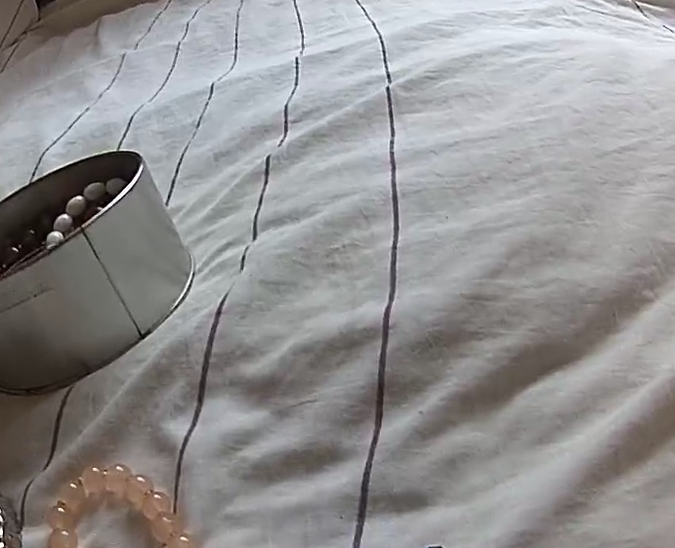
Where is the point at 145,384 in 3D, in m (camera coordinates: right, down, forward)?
(-0.059, 0.033, 0.175)

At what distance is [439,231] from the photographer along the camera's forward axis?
0.193 meters

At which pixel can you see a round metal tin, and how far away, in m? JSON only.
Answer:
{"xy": [77, 308], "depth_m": 0.184}

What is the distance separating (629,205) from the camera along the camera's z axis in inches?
7.34

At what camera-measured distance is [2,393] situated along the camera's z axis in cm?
19.6

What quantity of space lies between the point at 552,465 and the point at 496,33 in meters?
0.335

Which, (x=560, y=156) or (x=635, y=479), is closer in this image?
(x=635, y=479)

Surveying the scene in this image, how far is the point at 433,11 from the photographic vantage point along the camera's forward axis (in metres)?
0.436

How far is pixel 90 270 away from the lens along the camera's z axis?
184mm

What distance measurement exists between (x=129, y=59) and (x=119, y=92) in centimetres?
9.0

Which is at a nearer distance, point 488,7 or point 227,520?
point 227,520

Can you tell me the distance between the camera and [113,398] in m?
0.175

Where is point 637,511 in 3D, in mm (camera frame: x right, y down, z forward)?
(66, 47, 111)

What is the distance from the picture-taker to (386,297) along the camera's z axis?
17.6 centimetres

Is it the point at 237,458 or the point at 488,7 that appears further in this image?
the point at 488,7

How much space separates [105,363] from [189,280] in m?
0.044

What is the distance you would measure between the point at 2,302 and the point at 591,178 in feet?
0.664

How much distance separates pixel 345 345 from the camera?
0.168 m

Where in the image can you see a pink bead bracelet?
(128, 532)
